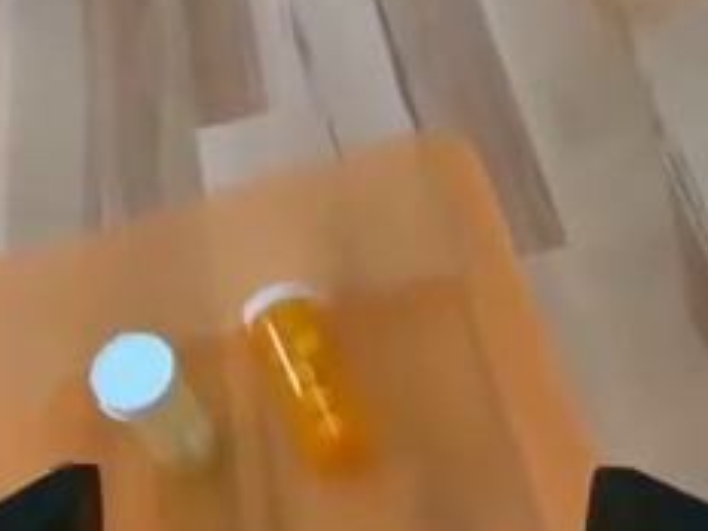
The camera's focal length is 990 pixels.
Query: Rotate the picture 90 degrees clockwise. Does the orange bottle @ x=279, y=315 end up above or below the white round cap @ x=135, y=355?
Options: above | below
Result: below
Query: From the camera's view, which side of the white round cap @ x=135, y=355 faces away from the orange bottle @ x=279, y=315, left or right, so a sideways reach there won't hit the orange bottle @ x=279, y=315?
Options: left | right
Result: left
